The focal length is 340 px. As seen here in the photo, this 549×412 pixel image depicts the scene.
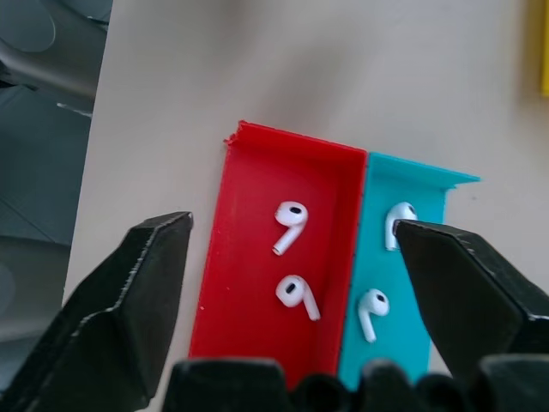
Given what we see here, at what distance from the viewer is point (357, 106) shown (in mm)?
215

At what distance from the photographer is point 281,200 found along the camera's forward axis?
19.8 centimetres

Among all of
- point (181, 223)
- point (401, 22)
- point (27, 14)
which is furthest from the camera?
point (27, 14)

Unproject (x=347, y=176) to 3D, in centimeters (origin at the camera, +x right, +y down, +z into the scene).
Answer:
(4.5, -1.7, 19.9)

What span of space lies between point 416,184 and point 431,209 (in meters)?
0.019

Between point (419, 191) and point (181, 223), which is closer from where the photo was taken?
point (181, 223)

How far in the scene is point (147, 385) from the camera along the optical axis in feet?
0.219

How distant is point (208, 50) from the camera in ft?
0.654

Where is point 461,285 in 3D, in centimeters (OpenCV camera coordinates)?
(4.0, 1.7, 7.1)

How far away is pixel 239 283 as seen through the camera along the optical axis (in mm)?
189

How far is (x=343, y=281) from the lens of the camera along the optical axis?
18.1cm

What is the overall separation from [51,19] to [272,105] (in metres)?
0.232

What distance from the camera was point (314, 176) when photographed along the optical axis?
0.204 meters

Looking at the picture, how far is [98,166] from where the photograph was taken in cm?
18.2

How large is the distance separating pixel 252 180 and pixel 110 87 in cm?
9.4

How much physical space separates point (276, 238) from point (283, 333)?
0.176 ft

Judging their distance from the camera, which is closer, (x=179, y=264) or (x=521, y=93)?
(x=179, y=264)

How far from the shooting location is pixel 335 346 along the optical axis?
175 millimetres

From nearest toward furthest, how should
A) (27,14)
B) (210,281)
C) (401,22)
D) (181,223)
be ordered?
(181,223) → (210,281) → (401,22) → (27,14)

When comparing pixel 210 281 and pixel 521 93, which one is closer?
pixel 210 281

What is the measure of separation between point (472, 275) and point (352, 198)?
12.4cm

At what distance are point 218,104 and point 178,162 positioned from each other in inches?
1.63

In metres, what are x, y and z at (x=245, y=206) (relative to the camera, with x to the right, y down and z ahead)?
(-0.014, 0.000, 0.193)
